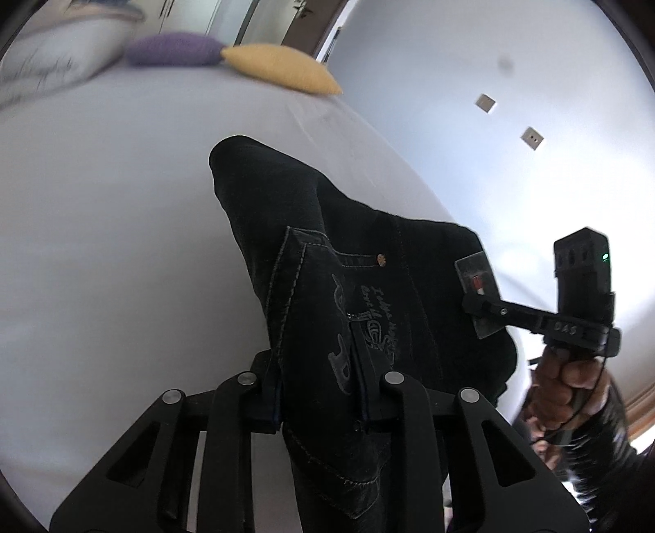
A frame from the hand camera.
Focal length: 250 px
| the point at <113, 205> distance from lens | 250 mm |
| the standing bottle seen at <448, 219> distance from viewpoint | Not in this picture |
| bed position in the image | <102, 230> |
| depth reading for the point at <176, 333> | 208 mm |
